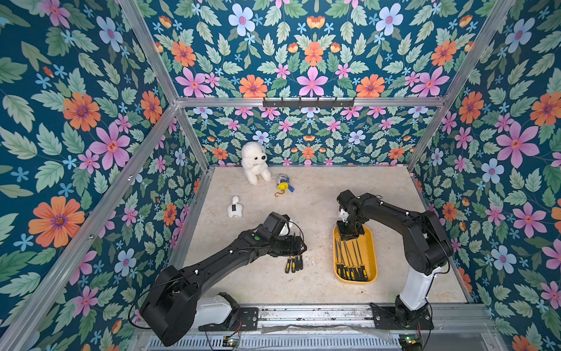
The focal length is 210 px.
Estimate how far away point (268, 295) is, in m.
0.809
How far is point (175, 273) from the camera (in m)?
0.442
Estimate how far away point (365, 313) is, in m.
0.768
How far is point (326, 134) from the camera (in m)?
1.111
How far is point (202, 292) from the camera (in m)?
0.453
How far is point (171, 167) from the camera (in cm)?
97.0
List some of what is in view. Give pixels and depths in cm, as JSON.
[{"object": "yellow blue small toy", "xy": [282, 182], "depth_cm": 109.6}, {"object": "white plush seal toy", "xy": [254, 157], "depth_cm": 102.8}]
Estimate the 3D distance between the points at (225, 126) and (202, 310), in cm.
82.2
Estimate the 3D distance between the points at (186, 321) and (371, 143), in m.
1.086
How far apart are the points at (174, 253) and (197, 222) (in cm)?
16.4
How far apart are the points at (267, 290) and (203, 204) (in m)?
0.534
